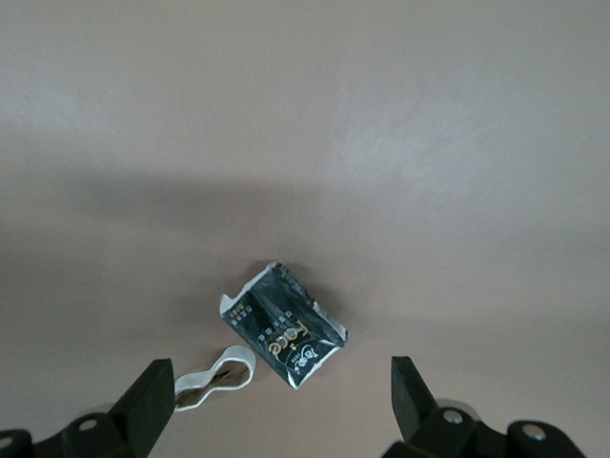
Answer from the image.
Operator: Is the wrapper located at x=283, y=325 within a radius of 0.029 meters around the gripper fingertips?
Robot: No.
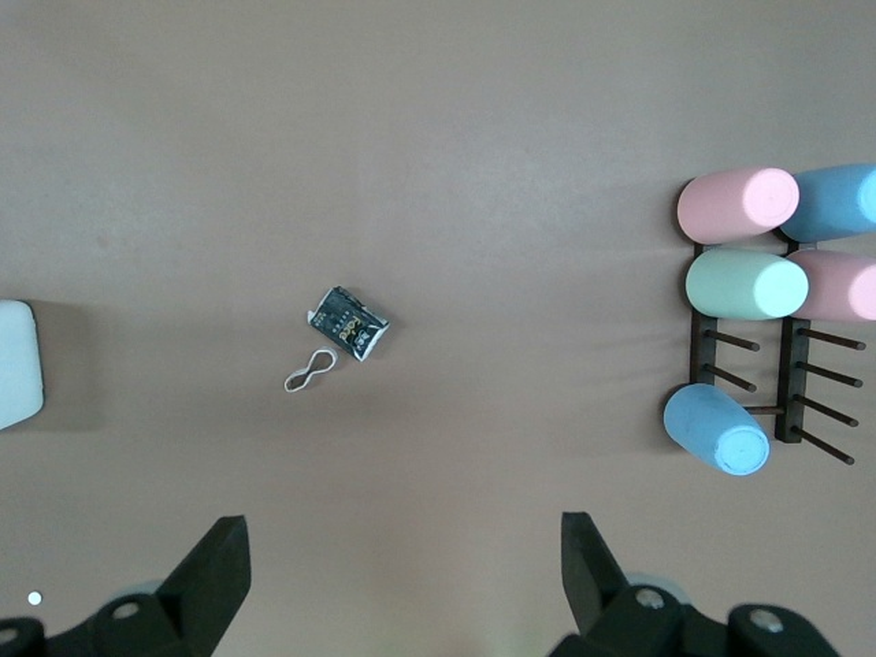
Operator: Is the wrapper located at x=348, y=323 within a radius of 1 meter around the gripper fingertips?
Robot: Yes.
